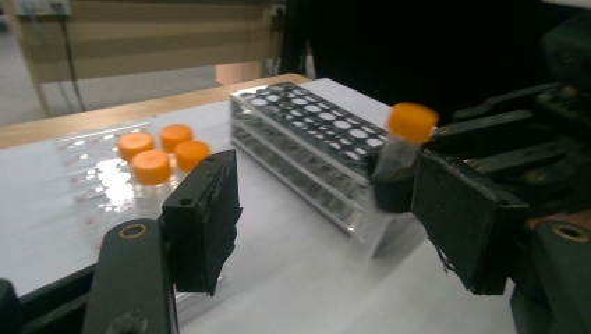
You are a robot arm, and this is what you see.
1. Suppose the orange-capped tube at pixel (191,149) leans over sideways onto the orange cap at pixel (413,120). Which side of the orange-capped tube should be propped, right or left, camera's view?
Right.
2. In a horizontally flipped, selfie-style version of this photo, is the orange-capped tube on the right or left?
Right.
